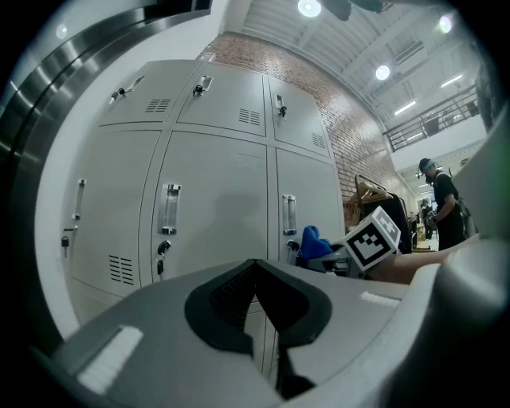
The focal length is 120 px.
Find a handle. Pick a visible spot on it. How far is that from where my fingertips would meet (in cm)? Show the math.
Where the fingertips would meet: pixel (263, 258), depth ≈ 11.0 cm
Handle: pixel (289, 200), depth ≈ 32.6 cm
Forward = object depth − fingertip depth = 32.6 − 11.0 = 21.6 cm
Right of the fingertips ≈ 8.7 cm
Down from the fingertips ≈ -6.0 cm
Distance = √(forward² + right² + down²) = √(21.6² + 8.7² + (-6.0)²) = 24.0 cm
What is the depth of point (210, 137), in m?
0.28
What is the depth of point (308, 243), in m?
0.24
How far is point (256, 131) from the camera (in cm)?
33.5
